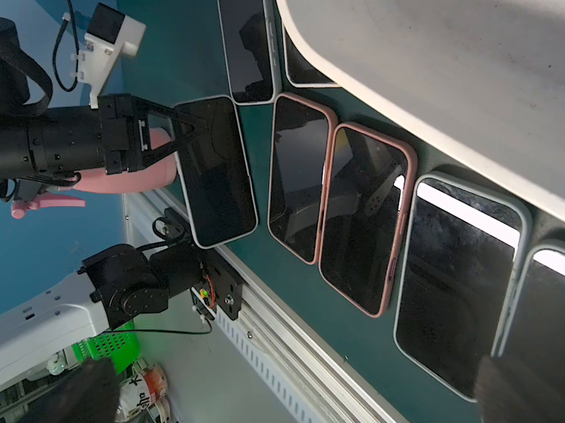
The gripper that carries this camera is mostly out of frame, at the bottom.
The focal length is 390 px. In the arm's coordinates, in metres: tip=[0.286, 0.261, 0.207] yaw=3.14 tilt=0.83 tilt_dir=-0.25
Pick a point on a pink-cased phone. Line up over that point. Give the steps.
Pink-cased phone: pixel (401, 146)
Spot straight below the gripper: (539, 195)
Offset right in the image ≈ -0.087 m
Offset up in the image ≈ 0.013 m
Image right, in the arm's axes = (cos(yaw), sin(yaw)) = (cos(3.14), sin(3.14)) = (-1.000, 0.002)
Image up, in the arm's axes = (-sin(yaw), cos(yaw)) = (-0.002, -1.000)
Move = offset right * image right + offset up * image up = -0.087 * (-1.000, 0.002) + 0.013 * (-0.002, -1.000) = (0.087, -0.013) m
Target = tip + move = (0.286, 0.261) + (0.087, -0.013) = (0.373, 0.248) m
Length of the move = sqrt(0.087^2 + (-0.013)^2) = 0.088 m
Lined up before the move (within 0.02 m)? 0.088 >= 0.02, so no
